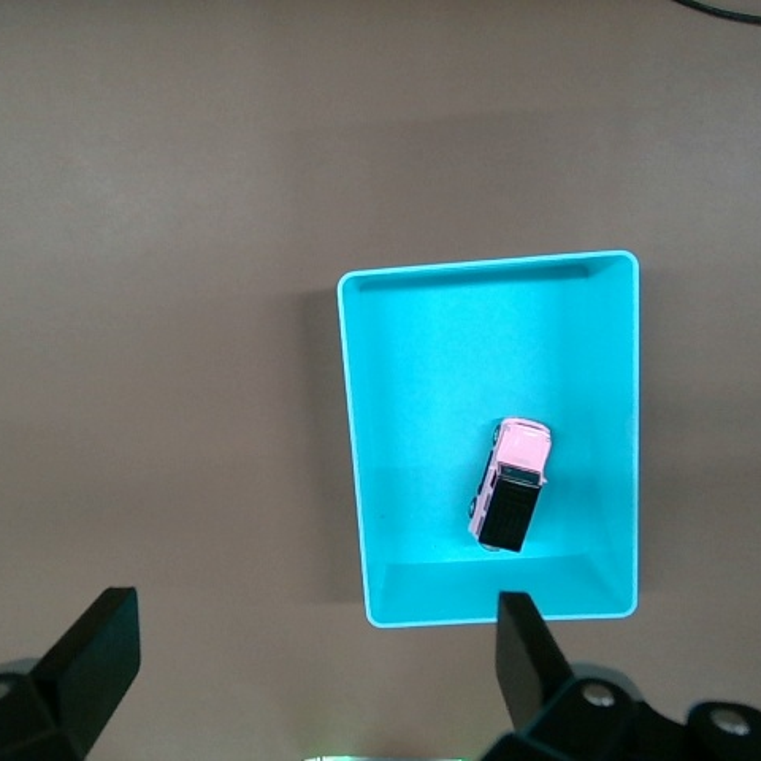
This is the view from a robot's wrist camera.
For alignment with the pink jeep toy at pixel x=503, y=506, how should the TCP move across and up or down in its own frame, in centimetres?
Shift 14.5 centimetres right and 10.2 centimetres down.
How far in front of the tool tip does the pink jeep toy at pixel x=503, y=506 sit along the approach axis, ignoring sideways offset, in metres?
0.396 metres along the approach axis.
